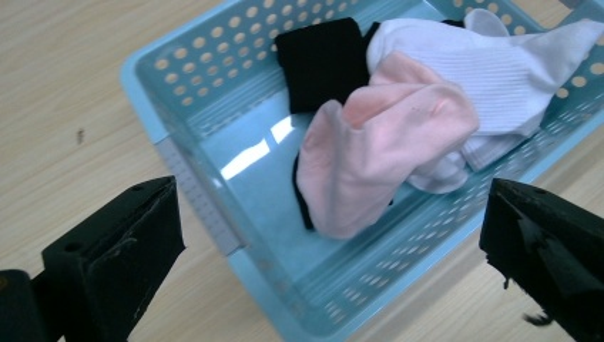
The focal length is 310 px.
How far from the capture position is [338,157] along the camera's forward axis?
18.8 cm

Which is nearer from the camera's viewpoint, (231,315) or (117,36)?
(231,315)

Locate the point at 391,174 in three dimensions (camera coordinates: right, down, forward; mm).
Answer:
(55, 2, 190)

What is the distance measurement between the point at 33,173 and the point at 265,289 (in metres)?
0.246

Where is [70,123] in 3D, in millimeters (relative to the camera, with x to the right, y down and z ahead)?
(-210, -44, 278)

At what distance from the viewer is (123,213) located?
0.068 metres

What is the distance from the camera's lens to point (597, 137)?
0.879 ft

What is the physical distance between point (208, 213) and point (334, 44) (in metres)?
0.174

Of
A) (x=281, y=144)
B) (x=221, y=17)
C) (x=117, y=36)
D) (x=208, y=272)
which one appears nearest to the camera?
(x=221, y=17)

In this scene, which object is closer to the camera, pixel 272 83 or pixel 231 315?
pixel 231 315

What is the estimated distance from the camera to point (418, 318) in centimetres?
22.7

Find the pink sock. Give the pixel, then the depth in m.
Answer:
(378, 143), 0.186 m

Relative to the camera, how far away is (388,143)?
0.190 m

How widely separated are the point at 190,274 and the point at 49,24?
29.4 cm

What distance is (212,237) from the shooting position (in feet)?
0.540

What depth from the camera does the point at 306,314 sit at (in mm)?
186

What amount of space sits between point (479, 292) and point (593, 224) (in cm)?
20.4

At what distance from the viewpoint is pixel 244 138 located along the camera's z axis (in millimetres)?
269
